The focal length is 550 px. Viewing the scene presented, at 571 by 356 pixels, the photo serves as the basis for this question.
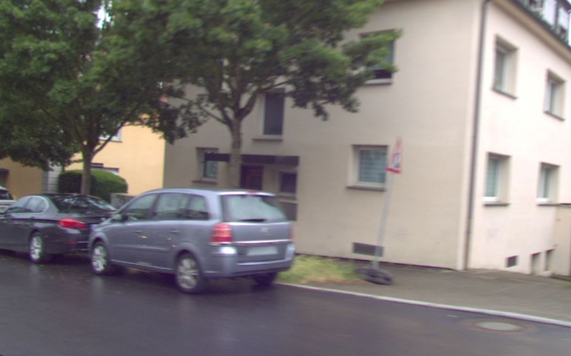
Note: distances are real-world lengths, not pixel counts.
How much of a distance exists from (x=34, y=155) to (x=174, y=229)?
51.3 ft

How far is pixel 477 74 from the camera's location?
1265 cm

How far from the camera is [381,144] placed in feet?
45.6

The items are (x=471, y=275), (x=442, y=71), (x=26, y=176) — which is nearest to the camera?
(x=471, y=275)

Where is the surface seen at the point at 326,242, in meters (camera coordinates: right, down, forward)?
(1.13, 1.70, 14.87)

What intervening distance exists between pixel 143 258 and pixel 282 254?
2.34 meters

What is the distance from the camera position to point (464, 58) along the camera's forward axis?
41.0 ft

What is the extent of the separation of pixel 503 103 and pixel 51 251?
1114 cm

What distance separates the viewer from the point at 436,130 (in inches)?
508

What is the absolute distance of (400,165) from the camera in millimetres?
10983

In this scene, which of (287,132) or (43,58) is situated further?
(287,132)

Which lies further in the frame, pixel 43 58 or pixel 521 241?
pixel 521 241

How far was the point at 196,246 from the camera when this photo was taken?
8348 millimetres

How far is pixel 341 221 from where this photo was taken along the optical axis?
1468 centimetres

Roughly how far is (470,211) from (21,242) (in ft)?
32.8

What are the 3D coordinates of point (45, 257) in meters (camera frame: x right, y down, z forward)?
(-4.92, 1.60, 11.91)

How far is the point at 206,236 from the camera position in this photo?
825 centimetres

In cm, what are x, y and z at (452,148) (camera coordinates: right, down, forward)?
(390, -66, 1259)

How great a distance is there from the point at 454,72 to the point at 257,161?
5.89m

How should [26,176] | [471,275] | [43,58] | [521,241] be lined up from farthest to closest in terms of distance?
1. [26,176]
2. [521,241]
3. [43,58]
4. [471,275]

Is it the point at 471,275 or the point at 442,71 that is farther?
the point at 442,71

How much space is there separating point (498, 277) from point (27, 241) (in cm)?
1024

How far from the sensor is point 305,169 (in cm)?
1558
